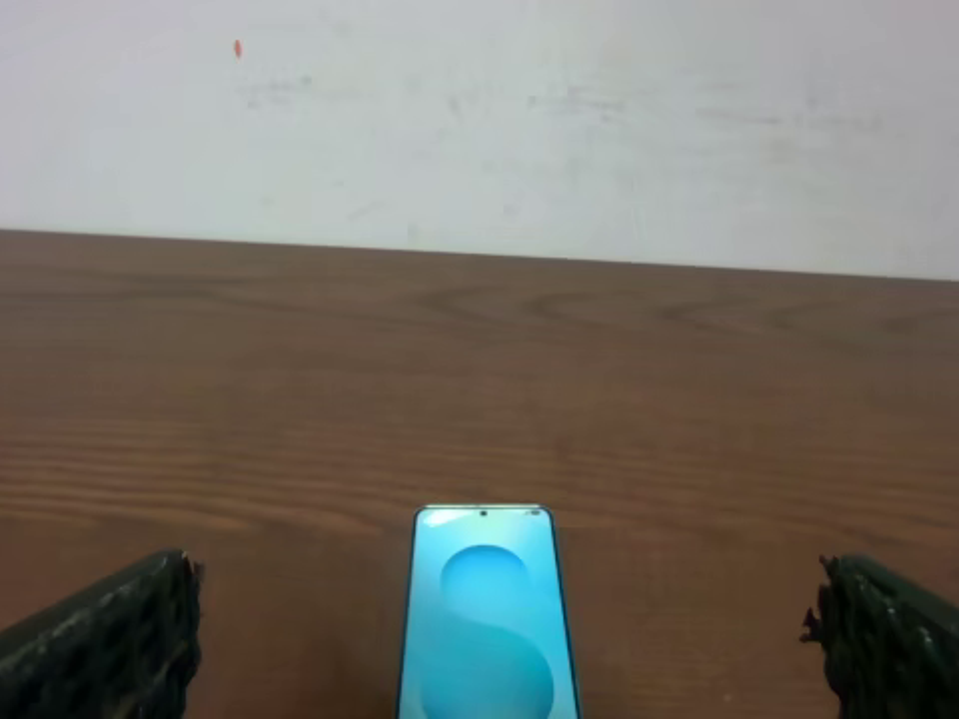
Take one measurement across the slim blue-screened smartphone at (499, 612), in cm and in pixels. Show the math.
True size ≈ 6.7 cm
Endpoints: (408, 612), (564, 612)
Size in pixels = 564 - 408 = 156 px
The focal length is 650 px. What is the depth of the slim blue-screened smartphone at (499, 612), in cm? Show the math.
Depth = focal length · true size / size in pixels = 650 · 6.7 / 156 = 27.9 cm
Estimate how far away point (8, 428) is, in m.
0.364
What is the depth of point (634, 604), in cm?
29.6
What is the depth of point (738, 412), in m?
0.428
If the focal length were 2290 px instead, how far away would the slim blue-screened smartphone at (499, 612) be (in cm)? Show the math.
Depth = focal length · true size / size in pixels = 2290 · 6.7 / 156 = 98.4 cm
